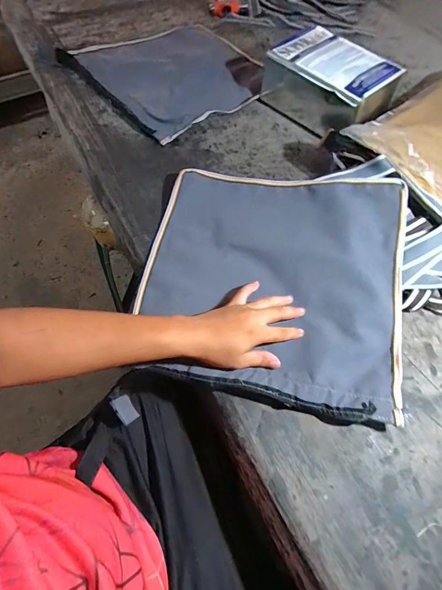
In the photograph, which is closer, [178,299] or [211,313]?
[211,313]

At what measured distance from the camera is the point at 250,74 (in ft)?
2.443

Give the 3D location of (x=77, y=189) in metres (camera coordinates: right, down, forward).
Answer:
(-0.763, -0.559, 1.687)

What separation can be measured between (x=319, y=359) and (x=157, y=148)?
0.507 meters

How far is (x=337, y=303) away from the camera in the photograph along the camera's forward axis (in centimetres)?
45.1

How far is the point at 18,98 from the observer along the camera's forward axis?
1.842 m

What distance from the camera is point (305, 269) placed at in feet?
1.562

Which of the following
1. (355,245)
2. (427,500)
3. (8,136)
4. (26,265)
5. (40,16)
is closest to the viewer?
(427,500)

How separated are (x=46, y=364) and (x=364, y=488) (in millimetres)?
379

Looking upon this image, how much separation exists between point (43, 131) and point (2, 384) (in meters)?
2.027

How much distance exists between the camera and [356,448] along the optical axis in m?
0.386

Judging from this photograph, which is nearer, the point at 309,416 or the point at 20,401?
the point at 309,416

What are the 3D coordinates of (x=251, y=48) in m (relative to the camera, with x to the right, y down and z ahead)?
(0.085, -0.684, 0.880)

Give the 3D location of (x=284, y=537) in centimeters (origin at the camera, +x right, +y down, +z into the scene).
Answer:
(7.2, 27.3, 35.6)

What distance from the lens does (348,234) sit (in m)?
0.477

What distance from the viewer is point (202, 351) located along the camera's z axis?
383 mm

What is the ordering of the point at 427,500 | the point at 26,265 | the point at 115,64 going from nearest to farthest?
the point at 427,500, the point at 115,64, the point at 26,265

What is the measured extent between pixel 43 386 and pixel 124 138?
0.920 metres

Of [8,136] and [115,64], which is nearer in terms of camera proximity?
[115,64]

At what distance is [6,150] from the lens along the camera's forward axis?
1845mm

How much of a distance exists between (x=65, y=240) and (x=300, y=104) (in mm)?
1254

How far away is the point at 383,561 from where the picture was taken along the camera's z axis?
1.086 ft

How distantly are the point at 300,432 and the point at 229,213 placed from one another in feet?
1.148
